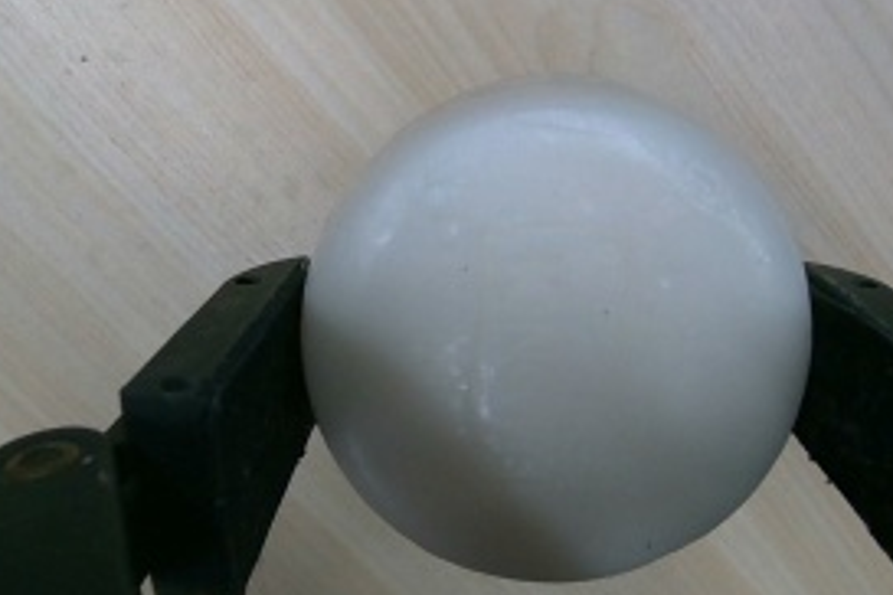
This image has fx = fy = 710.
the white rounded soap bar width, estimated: 6 centimeters.
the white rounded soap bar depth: 7 centimeters.
